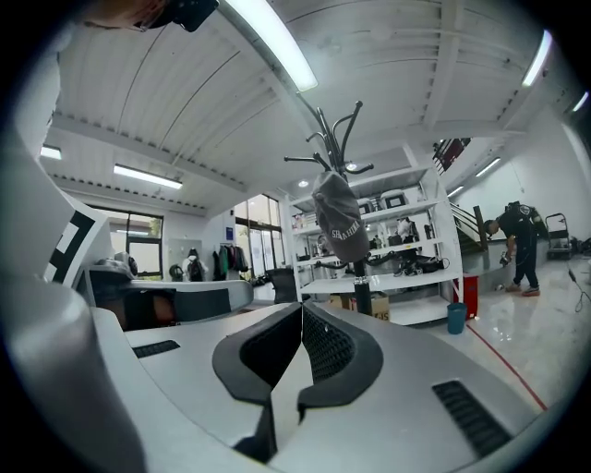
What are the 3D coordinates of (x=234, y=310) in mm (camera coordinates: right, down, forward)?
(-52, 57, 94)

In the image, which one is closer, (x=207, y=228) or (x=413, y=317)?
(x=413, y=317)

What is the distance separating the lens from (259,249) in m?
5.15

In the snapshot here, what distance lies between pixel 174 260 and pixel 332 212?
354.6 centimetres

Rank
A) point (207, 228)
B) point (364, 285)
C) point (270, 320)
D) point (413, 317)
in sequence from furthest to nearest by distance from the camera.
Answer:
point (207, 228) → point (413, 317) → point (364, 285) → point (270, 320)

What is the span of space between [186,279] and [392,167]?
3.94 meters

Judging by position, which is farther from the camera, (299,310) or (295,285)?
(295,285)

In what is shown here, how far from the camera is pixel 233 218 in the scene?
4.31 m

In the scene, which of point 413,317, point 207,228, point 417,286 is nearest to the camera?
point 413,317

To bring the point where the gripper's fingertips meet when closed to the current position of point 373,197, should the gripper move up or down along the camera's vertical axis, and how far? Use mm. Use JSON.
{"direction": "up", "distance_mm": 596}

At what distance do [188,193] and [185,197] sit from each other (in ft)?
0.74

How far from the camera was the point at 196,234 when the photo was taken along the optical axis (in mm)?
3170

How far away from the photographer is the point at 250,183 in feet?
9.13

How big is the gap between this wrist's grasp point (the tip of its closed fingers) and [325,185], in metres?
0.28

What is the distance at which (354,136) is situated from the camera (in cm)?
182.2

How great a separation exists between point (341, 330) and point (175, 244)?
368.6 cm

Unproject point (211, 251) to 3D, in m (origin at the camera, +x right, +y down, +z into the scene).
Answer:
(-2.523, 0.418, 3.475)

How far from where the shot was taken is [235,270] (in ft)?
12.46

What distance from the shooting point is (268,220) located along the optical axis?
5.58 meters

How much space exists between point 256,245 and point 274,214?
1539mm

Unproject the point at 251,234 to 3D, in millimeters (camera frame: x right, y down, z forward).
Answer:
(-1825, -94, 4927)

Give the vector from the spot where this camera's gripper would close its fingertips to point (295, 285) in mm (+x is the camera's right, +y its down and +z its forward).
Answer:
(-86, 636, 1819)

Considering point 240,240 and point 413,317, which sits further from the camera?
point 240,240

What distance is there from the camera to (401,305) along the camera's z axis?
4.834 feet

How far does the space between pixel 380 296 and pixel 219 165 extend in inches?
119.09

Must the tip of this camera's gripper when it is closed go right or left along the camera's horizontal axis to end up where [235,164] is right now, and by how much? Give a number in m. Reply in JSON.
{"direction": "left", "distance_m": 1.138}

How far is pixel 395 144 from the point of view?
1693 millimetres
